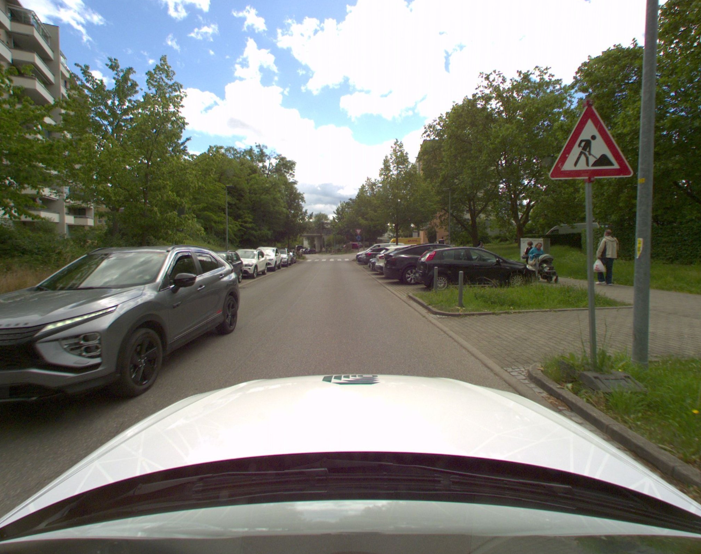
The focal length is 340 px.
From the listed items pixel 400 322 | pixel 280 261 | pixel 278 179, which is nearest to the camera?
pixel 400 322

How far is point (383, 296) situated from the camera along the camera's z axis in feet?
35.2

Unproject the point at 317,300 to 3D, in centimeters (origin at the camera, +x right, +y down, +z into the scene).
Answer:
(-101, 66, 1022)

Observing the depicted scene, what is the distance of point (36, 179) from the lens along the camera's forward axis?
8336 millimetres

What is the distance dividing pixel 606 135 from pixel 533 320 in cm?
395

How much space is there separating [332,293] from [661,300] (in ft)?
28.6

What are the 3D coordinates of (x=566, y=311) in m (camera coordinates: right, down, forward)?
(4.54, 0.70, 7.30)

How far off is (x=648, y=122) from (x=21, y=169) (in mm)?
12854

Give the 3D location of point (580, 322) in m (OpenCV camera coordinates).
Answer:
(4.19, 0.80, 6.35)

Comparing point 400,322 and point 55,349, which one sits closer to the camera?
point 55,349

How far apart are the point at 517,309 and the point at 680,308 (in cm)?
321

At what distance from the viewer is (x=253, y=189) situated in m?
34.2

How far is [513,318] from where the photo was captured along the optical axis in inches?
269

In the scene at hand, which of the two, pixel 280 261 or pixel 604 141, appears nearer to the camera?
pixel 604 141

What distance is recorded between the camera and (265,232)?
34.8m

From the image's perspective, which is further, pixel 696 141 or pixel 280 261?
pixel 280 261

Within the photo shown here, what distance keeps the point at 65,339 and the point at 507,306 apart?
7788 mm

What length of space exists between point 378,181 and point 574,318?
19613mm

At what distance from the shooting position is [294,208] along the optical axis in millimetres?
39273

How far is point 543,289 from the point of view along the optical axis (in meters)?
9.04

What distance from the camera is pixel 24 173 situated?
8.43m

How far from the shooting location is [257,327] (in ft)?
22.3

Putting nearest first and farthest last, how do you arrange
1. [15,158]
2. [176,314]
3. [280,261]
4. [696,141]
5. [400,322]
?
[176,314] → [400,322] → [15,158] → [696,141] → [280,261]
